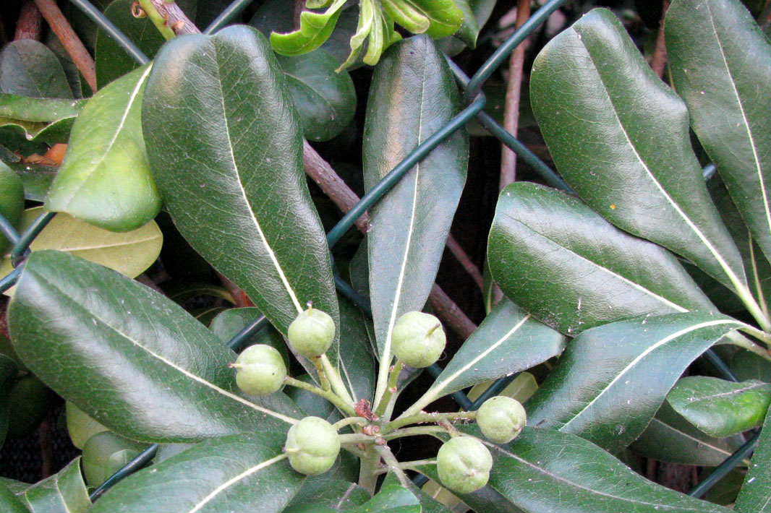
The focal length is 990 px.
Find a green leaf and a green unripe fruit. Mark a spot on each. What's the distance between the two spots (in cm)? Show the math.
Green leaf: at (421, 188), depth: about 24.9 cm
Green unripe fruit: at (463, 464), depth: about 20.5 cm
Difference across the image: about 6.6 cm
Depth difference = 24.9 - 20.5 = 4.4 cm
Total distance = sqrt(difference across the image^2 + depth difference^2) = sqrt(6.6^2 + 4.4^2) = 7.9 cm
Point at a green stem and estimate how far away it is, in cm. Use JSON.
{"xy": [322, 393], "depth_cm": 22.2}
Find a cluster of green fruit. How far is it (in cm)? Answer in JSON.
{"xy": [409, 350], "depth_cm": 21.0}
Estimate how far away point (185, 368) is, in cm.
20.7
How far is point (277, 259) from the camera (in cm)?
22.9
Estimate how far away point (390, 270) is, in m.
0.247
